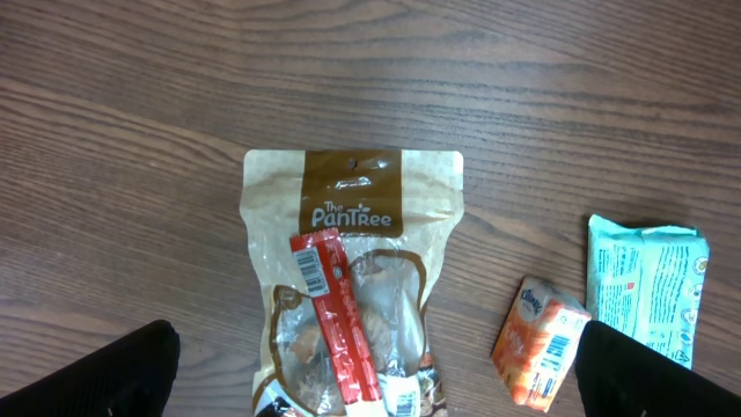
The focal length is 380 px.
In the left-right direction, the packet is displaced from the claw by 19.2 centimetres right.
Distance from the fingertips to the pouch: 16.9 centimetres.
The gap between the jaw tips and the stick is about 16.4 centimetres.
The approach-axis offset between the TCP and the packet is 14.1 centimetres.
